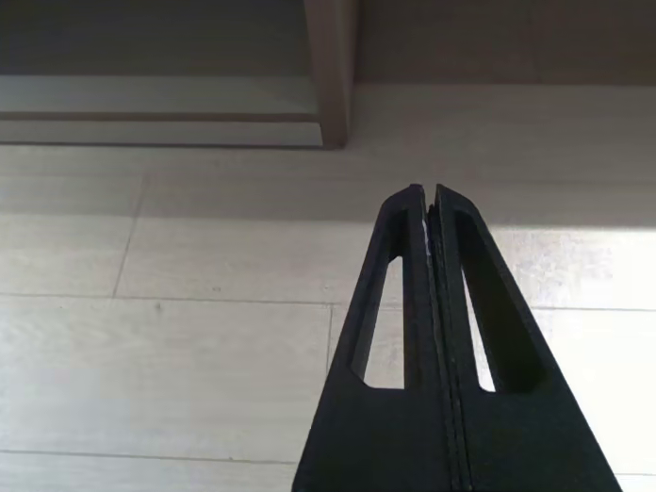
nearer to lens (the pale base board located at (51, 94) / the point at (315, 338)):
The point at (315, 338)
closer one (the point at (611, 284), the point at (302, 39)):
The point at (611, 284)
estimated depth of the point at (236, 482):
27.2 in
